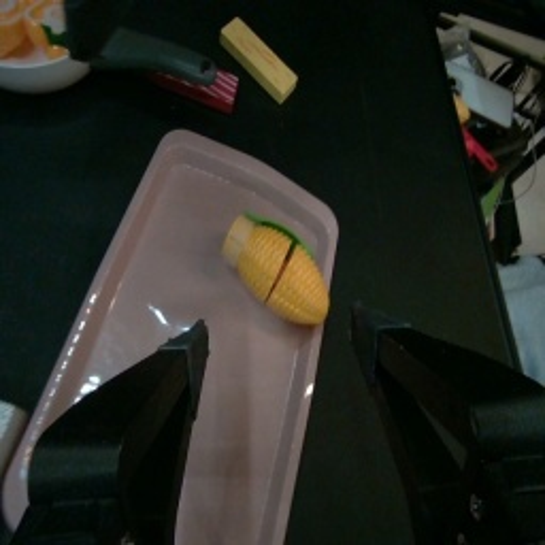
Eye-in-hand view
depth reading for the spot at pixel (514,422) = 7.3cm
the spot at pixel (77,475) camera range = 6.8cm
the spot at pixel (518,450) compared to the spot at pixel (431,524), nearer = the spot at pixel (518,450)
